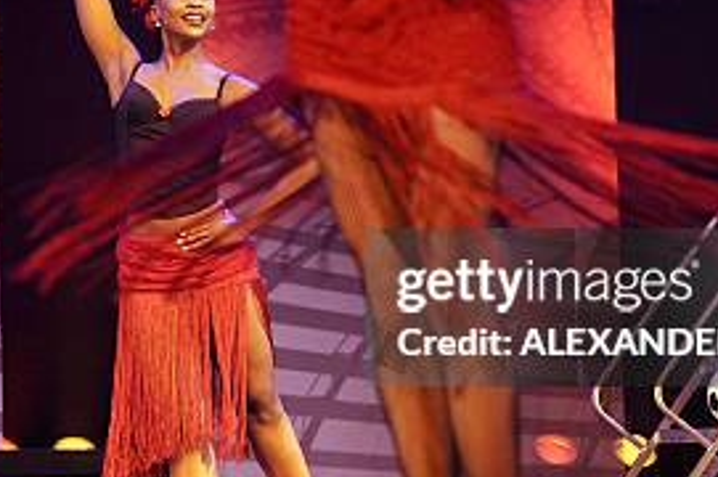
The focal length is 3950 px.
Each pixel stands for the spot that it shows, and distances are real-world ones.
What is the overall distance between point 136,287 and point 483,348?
4.48 m

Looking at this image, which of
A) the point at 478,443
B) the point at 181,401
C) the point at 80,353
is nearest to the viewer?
the point at 478,443

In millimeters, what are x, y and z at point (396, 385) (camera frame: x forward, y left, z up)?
(4804, -45, -178)

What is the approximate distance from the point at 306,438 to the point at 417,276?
29.4ft

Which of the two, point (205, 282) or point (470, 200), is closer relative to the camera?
point (470, 200)

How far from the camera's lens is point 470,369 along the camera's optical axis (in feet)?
15.4

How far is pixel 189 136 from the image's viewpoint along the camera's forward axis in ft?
15.9

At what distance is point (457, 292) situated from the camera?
4.66 metres

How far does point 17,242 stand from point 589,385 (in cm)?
204

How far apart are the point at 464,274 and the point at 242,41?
29.8ft

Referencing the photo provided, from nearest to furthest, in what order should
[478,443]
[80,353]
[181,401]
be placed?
[478,443]
[181,401]
[80,353]

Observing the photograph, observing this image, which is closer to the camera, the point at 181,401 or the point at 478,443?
the point at 478,443

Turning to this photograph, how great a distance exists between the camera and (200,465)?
29.7 ft

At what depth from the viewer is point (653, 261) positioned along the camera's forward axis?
13.5 metres

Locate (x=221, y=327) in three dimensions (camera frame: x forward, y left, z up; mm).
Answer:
(9013, 314, -202)

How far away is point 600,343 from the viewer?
44.7 feet

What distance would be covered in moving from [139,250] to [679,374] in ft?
15.5

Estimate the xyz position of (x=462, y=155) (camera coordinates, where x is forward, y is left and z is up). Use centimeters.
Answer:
(477, -12, 10)

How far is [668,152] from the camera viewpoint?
4.74 metres

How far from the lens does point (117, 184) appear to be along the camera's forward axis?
4801 mm

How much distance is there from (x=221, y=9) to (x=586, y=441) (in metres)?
1.99

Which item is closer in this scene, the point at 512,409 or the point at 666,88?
the point at 512,409

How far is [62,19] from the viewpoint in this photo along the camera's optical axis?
13487mm
